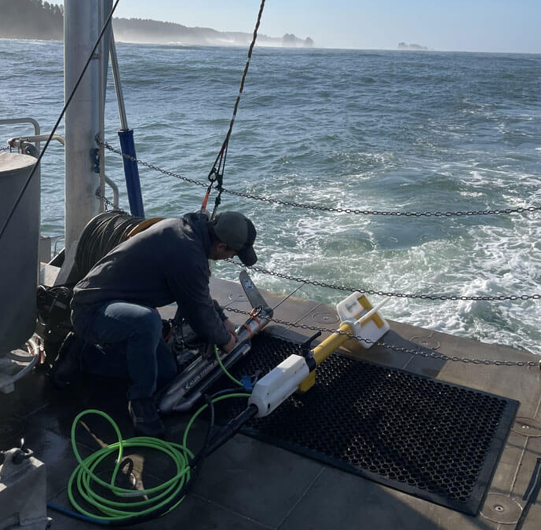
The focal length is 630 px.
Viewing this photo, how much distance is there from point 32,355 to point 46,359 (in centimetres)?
21

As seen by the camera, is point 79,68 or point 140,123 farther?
point 140,123

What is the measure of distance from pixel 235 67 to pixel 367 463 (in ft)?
142

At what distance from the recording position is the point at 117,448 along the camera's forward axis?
351cm

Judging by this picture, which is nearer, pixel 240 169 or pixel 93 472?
pixel 93 472

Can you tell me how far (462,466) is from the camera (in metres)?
3.59

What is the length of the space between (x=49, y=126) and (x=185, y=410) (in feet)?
59.4

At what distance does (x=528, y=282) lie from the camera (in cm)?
925

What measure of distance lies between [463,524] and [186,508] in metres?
1.38

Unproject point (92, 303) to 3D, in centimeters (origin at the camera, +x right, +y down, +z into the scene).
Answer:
(-107, 23, 373)

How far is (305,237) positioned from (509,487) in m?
7.71

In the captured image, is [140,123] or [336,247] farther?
[140,123]

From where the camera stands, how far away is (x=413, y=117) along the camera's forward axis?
81.2 ft

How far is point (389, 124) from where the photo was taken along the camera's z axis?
2273 cm

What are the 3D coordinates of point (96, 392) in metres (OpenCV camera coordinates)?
(-1.14, 0.84, 4.11)

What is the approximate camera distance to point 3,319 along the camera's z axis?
3.75 meters

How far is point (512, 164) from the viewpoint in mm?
16627

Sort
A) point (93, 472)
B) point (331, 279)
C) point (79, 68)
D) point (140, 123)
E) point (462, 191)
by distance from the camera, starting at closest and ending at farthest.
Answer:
point (93, 472)
point (79, 68)
point (331, 279)
point (462, 191)
point (140, 123)

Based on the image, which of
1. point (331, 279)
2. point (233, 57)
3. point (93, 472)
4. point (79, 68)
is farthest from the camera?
point (233, 57)

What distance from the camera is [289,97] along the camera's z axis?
29815 mm

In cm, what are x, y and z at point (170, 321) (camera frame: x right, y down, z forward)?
(-73, 41, 456)

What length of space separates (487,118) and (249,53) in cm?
2229

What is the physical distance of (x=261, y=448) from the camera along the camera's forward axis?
12.1ft
